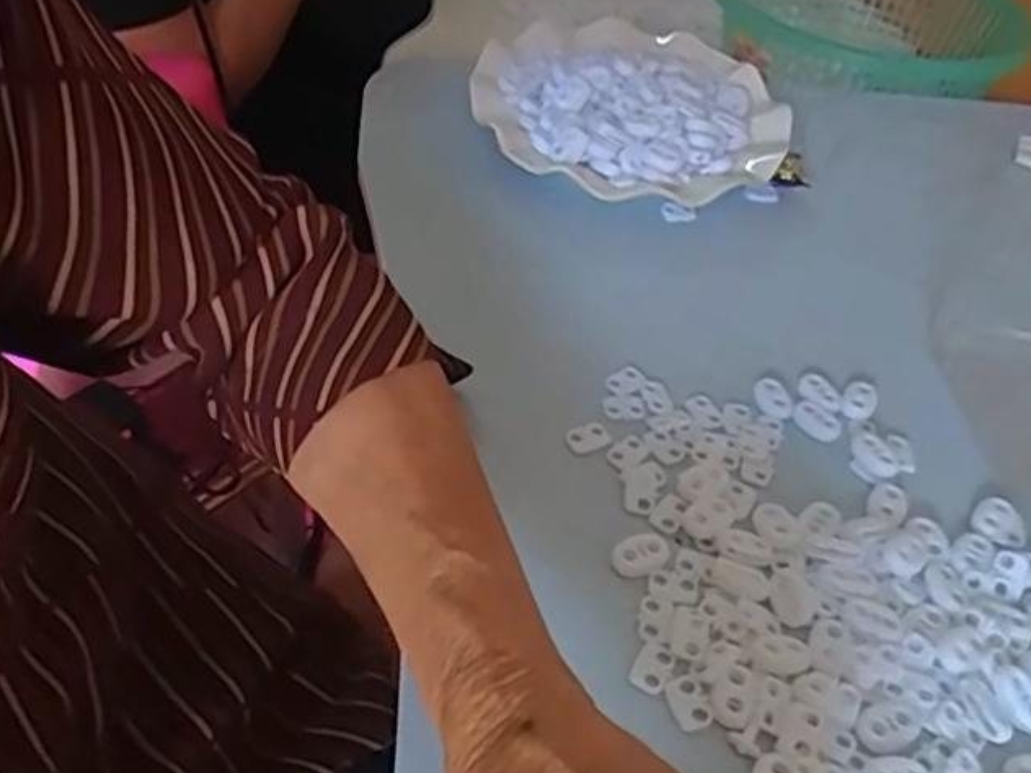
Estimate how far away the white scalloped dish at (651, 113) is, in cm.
54.0
